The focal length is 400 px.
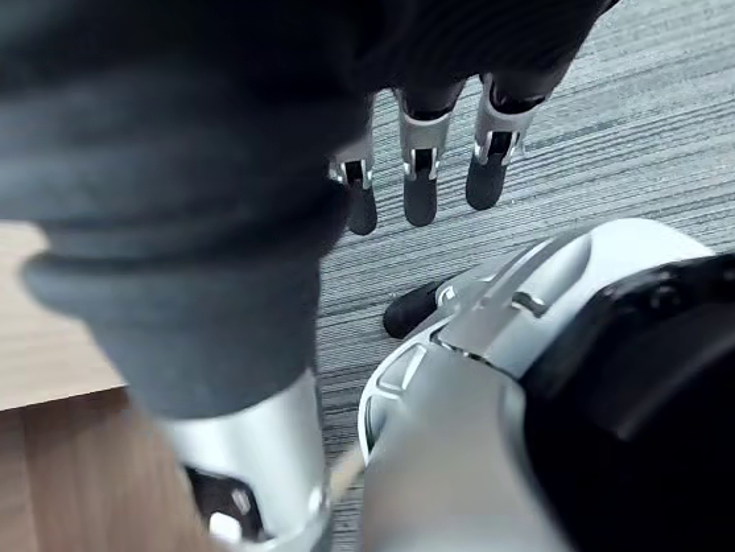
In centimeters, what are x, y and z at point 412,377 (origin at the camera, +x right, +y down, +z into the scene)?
(1.4, 3.2, 12.6)

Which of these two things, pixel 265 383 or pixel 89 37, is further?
pixel 265 383

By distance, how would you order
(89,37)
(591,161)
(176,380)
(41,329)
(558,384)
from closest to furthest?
(89,37) < (176,380) < (558,384) < (41,329) < (591,161)

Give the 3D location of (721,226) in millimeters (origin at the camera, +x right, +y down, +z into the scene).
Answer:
(443, -61, 515)

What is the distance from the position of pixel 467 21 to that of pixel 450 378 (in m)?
0.07

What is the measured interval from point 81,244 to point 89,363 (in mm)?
570

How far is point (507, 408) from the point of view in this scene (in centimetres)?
8.0

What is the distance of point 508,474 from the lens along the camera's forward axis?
0.07 m

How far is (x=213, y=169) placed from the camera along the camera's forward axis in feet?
0.15

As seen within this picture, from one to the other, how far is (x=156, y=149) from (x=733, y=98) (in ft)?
2.35

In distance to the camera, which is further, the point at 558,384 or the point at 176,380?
the point at 558,384

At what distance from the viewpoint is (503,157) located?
171mm

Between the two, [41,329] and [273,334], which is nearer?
[273,334]

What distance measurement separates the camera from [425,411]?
9.3cm

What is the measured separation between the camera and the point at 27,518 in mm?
646

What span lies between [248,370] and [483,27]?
0.225 feet

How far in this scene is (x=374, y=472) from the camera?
7.9 cm

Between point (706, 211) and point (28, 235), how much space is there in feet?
2.76

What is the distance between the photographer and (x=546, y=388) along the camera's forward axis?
0.291 ft

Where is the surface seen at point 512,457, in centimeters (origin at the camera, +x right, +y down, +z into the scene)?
(2.6, 3.2, 7.0)

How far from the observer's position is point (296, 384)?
7.0 cm

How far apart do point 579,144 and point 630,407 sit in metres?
0.58

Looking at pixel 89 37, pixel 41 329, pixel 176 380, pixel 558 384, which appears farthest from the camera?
pixel 41 329
